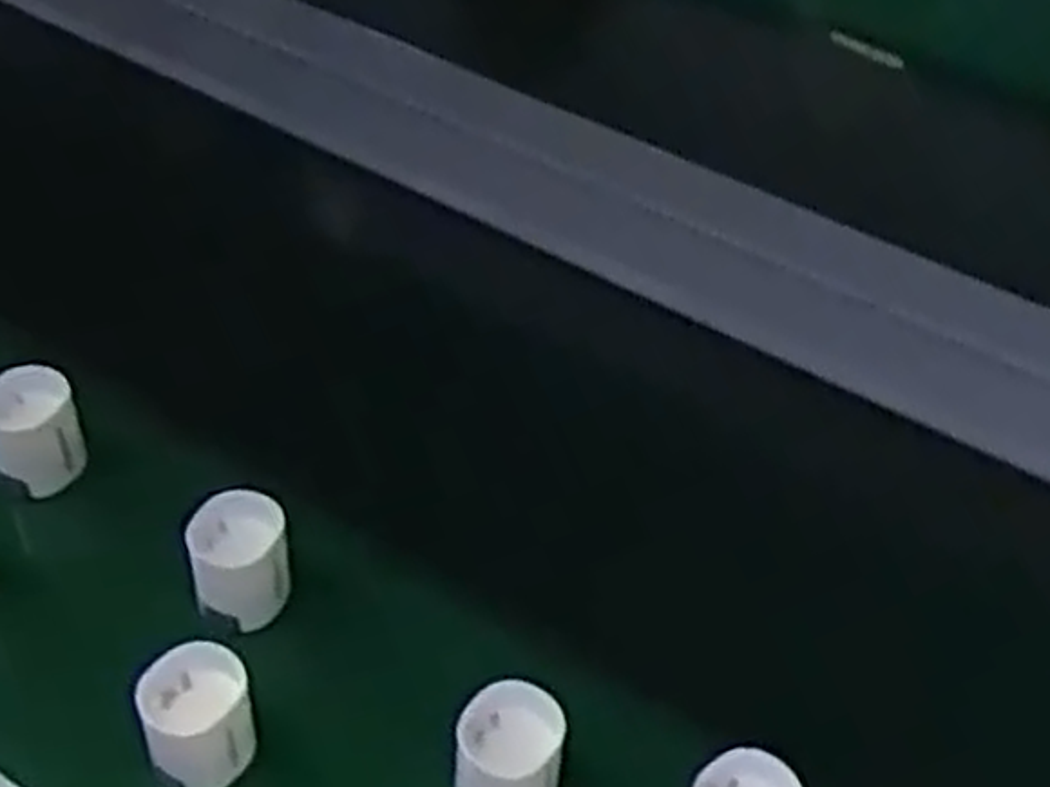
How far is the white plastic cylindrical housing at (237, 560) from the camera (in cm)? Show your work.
Endpoints: (241, 488), (241, 633)
Actual size ≈ 4.7 cm
Apparent size = 633 − 488 = 145 px
Focal length ≈ 1370 px
Depth = focal length × actual size ÷ apparent size = 1370 × 4.7 ÷ 145 = 44.4 cm
